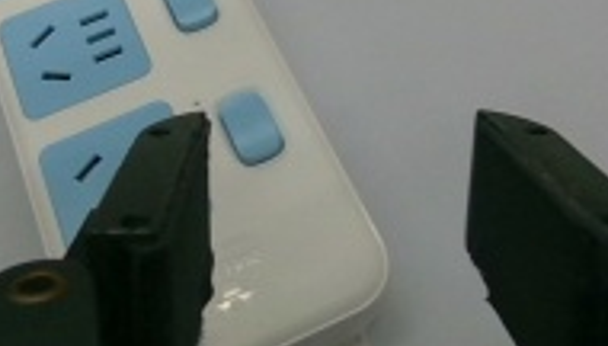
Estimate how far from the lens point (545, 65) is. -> about 8.2 in
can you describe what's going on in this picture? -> two dark gripper jaws are held open in the foreground. behind the left one is a white power strip with light blue sockets and switches, and the right side of the view is mostly empty grey surface.
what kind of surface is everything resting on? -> it's a plain, smooth, light grey surface.
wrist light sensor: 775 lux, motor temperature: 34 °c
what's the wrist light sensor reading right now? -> 775 lux
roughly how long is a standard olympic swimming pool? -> an olympic swimming pool is 50 metres long.
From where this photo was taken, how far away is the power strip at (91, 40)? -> about 7.2 in
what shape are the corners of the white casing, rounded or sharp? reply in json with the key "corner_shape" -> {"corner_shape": "rounded"}
